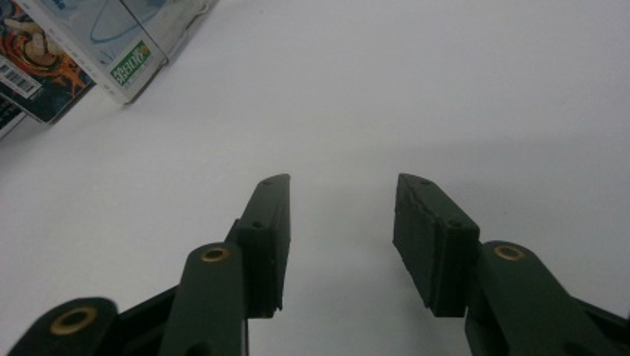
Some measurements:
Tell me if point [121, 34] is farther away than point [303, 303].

Yes

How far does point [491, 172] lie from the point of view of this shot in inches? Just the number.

5.0

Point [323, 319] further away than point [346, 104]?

No

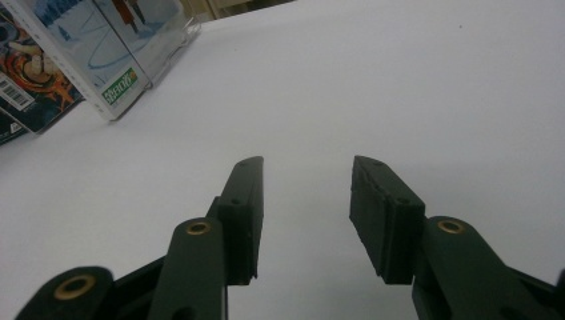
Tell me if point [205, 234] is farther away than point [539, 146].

No

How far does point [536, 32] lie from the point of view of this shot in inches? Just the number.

7.9

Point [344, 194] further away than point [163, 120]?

No

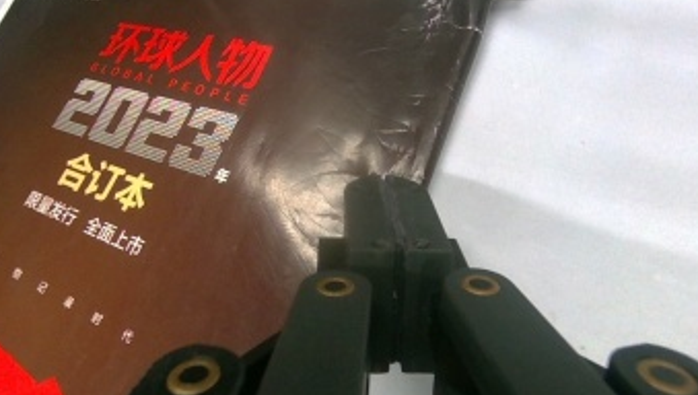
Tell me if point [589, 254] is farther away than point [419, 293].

Yes

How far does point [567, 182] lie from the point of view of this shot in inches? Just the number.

4.3

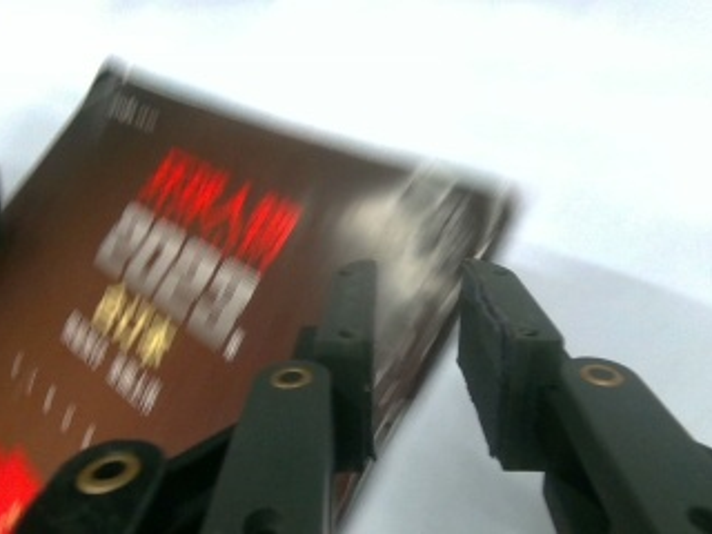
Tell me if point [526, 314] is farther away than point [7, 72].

No

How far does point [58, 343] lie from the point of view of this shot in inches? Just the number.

7.3

